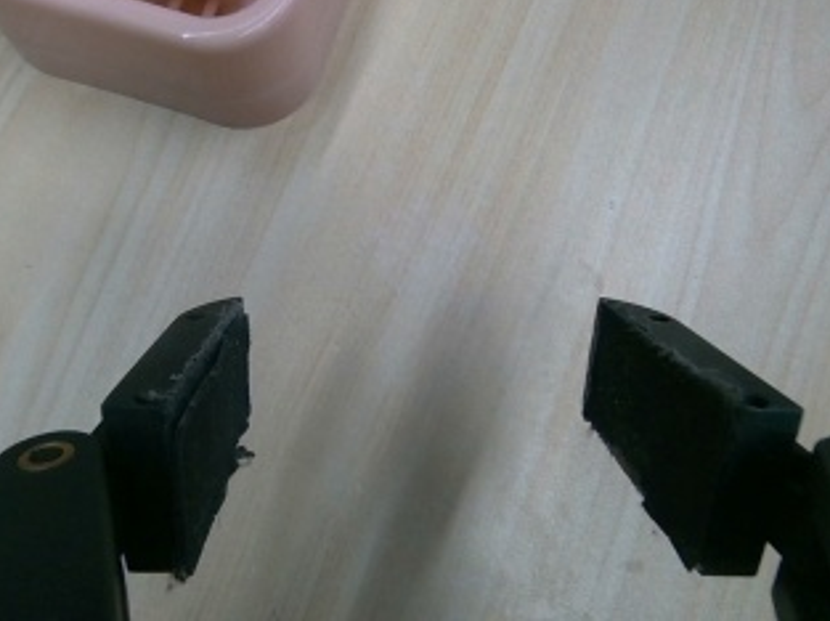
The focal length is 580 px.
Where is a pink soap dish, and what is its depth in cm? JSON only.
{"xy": [205, 49], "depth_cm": 12.0}
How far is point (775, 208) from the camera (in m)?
0.15
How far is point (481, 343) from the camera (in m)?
0.14
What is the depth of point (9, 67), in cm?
15.1
